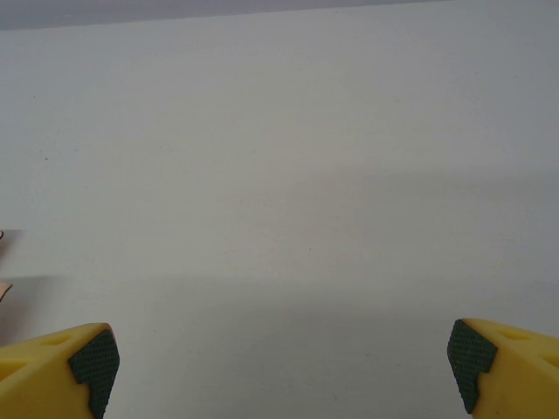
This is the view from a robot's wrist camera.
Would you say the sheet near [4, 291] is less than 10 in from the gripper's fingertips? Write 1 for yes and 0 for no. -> 1
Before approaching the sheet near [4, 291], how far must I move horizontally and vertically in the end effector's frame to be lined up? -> left: 5.5 in and down: 1.5 in
